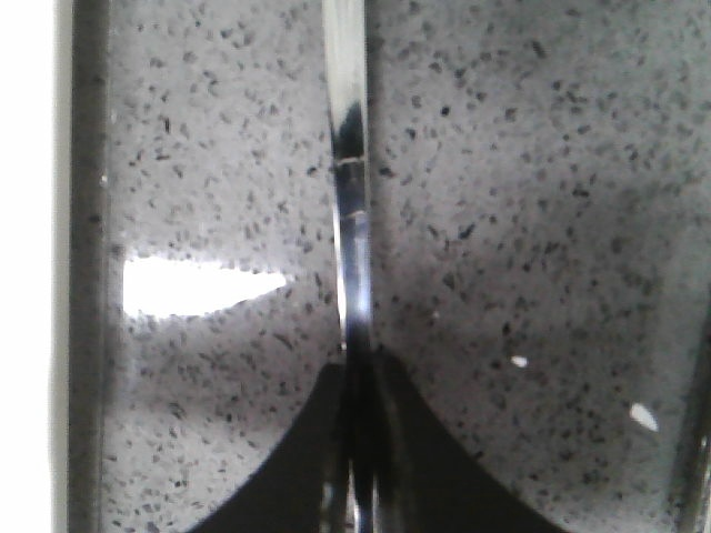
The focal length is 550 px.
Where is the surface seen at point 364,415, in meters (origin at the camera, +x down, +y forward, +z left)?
(0.031, 0.104, -0.002)

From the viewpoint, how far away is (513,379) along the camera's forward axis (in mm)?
123

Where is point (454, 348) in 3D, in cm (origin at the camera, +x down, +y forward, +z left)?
(2.1, 12.2, -2.3)

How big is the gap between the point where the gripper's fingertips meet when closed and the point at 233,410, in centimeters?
3.2

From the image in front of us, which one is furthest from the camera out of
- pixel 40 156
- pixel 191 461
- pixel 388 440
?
pixel 191 461

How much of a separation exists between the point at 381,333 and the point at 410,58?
2.31 inches

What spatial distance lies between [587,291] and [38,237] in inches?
4.49

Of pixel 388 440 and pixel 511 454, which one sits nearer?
pixel 388 440

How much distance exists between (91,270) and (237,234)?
1.33 inches

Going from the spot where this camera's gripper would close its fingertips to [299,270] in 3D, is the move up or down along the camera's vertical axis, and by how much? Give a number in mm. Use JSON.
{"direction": "up", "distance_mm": 28}

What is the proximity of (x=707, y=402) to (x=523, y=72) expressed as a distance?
83 millimetres

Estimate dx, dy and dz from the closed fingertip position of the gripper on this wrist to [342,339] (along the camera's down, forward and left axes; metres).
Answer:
(-0.013, 0.004, 0.005)

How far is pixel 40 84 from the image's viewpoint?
0.104m

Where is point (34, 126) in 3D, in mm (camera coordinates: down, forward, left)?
(-25, 107, 61)

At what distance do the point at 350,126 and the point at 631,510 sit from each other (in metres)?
0.108

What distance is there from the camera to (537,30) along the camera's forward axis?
11.0 cm

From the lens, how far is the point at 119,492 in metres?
0.131

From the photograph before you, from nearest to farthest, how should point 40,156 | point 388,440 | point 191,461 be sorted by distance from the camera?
1. point 388,440
2. point 40,156
3. point 191,461

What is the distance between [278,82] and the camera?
114 mm

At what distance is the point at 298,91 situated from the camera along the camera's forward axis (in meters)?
0.114

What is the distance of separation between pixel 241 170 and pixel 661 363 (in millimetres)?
101

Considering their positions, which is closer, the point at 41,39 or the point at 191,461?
the point at 41,39

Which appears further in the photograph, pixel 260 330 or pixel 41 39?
pixel 260 330

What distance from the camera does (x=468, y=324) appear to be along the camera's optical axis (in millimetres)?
121

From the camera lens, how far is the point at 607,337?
0.121 m

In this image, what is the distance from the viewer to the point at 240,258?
121 mm

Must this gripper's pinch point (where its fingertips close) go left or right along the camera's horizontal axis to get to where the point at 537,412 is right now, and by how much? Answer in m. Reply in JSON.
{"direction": "right", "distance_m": 0.039}
